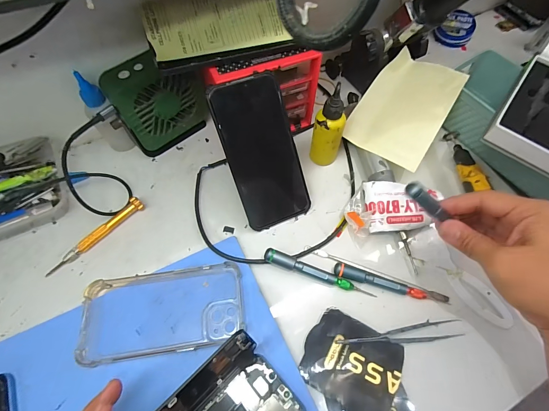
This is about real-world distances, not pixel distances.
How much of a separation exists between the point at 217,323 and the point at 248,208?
0.12m

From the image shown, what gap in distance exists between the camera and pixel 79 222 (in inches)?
14.82

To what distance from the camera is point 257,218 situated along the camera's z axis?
0.36m

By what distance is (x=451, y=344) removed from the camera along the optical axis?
311 mm

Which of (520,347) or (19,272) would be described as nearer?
(520,347)

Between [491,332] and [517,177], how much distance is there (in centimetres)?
20.0

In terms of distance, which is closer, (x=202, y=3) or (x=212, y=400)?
(x=212, y=400)

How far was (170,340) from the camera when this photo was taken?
0.30m

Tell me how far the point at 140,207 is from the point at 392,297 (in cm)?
30.0

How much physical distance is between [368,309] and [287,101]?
0.27 m

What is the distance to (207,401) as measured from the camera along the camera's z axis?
28.0 centimetres

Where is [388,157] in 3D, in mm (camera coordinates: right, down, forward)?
(141, -60, 375)

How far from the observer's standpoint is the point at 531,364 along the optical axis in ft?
0.97

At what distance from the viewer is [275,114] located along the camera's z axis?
330 millimetres

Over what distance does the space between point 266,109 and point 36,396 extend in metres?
0.33

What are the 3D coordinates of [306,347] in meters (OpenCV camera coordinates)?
(0.032, 0.138, 0.308)

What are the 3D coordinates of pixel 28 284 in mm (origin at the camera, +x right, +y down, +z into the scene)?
(-249, 79, 331)

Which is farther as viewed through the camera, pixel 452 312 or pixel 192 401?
pixel 452 312

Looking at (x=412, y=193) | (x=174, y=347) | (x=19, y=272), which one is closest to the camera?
(x=412, y=193)

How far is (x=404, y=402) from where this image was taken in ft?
0.95

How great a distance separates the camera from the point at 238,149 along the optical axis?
329mm

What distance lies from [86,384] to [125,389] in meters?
0.03

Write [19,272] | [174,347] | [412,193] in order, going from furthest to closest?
[19,272] → [174,347] → [412,193]
